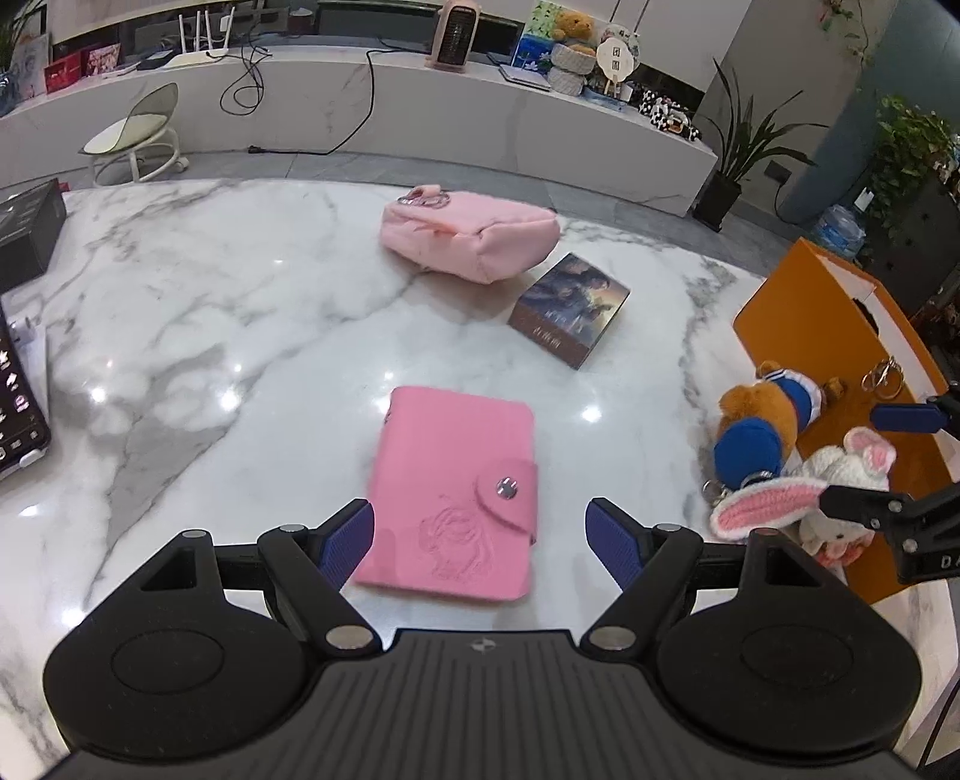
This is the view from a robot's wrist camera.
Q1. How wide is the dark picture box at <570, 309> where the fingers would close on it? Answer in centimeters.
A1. Around 5.8 cm across.

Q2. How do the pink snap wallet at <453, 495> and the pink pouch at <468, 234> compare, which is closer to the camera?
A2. The nearer one is the pink snap wallet.

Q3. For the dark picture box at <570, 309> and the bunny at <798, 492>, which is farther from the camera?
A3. The dark picture box is farther.

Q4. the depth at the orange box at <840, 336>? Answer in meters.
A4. Somewhere near 0.269 m.

